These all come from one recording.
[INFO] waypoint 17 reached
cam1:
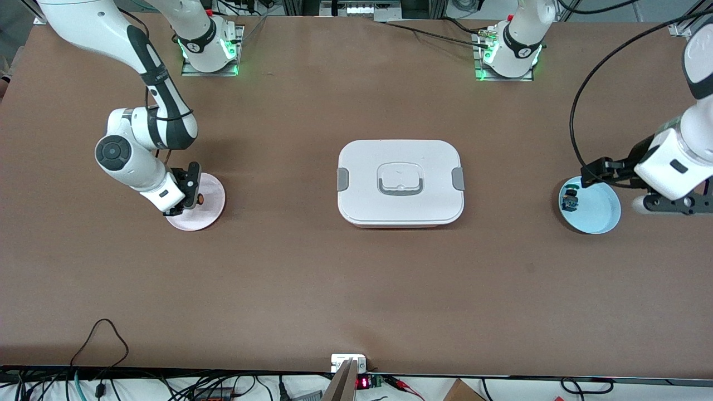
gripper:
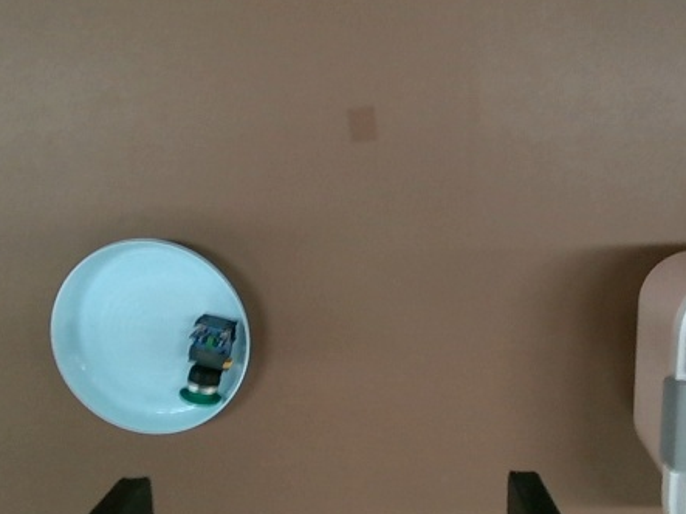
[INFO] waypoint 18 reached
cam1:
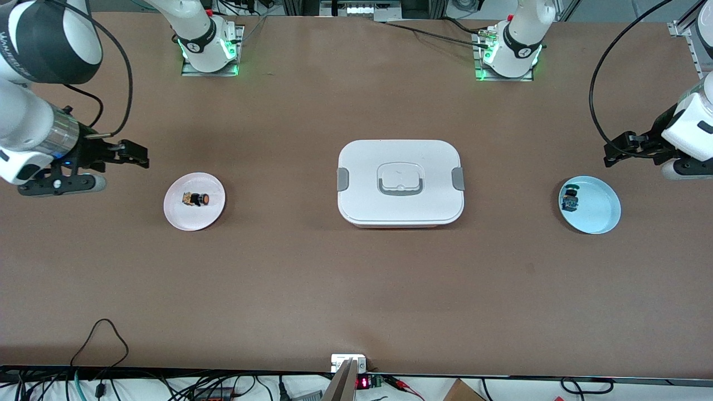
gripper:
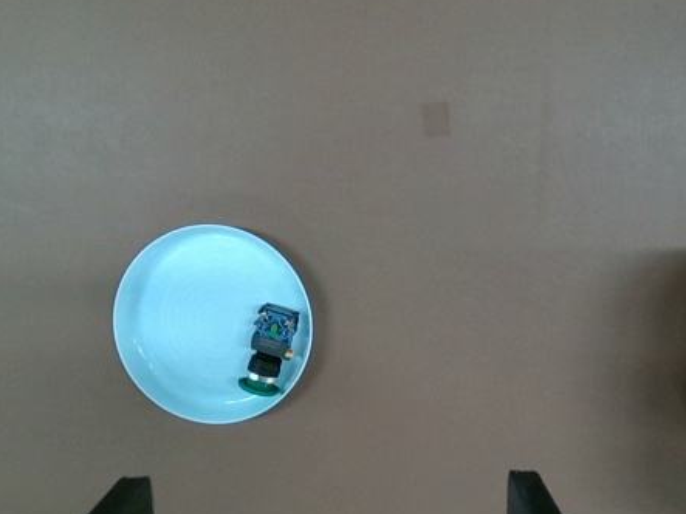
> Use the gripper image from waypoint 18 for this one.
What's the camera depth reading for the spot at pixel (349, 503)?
~0.574 m
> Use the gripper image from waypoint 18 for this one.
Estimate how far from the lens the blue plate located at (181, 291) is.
~0.566 m
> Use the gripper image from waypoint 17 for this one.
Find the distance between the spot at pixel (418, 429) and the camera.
~0.570 m
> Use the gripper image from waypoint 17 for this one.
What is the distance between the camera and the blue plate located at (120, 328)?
~0.574 m
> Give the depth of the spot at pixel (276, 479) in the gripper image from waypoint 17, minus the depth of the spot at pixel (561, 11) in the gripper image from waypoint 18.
0.087 m
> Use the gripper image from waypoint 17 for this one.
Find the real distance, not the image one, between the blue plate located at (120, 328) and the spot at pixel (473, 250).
~0.337 m
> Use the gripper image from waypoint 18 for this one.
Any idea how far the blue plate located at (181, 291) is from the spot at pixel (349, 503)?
~0.257 m
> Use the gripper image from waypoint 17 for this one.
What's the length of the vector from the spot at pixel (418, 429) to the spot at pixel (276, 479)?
~0.150 m
